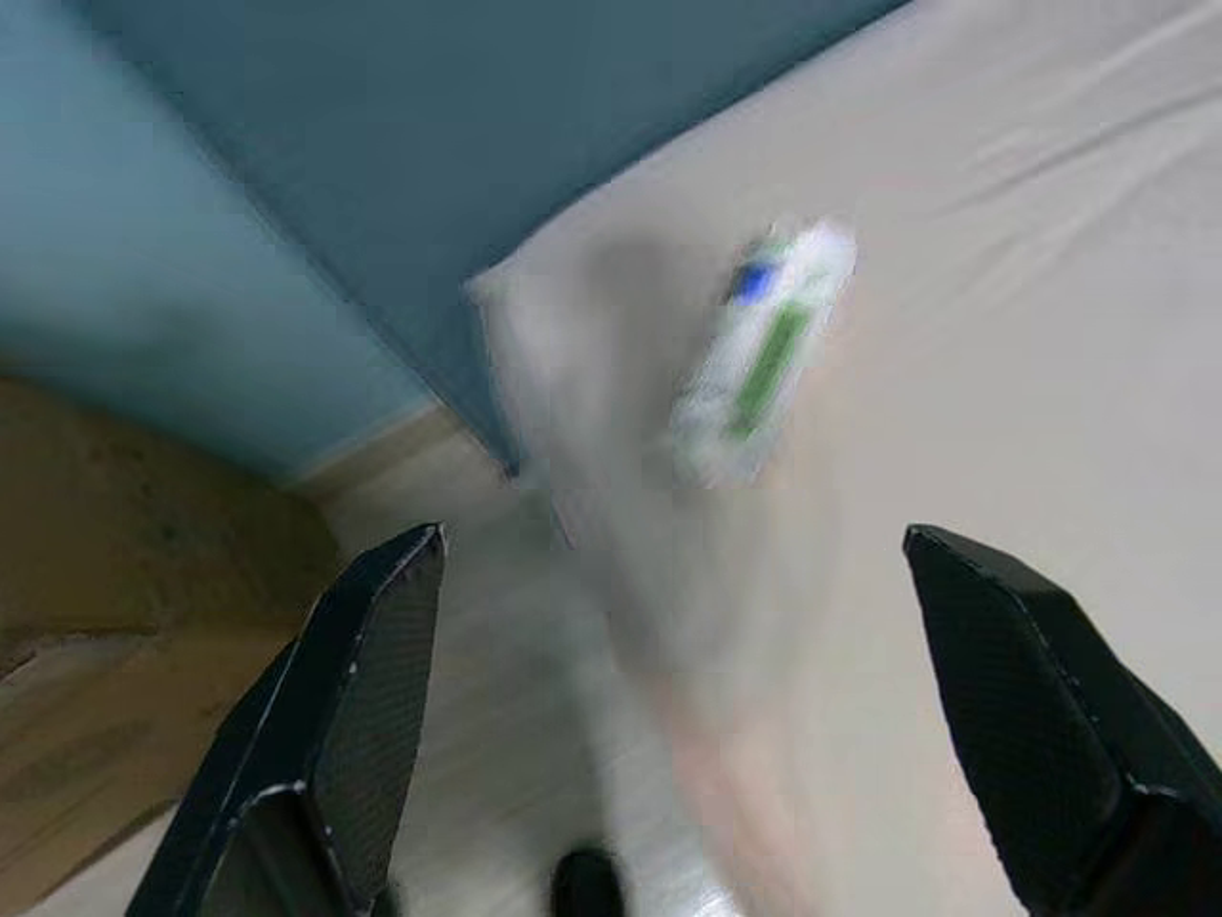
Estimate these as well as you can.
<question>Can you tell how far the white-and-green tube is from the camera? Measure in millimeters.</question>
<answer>361</answer>
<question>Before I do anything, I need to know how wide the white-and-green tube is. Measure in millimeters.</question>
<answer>46</answer>
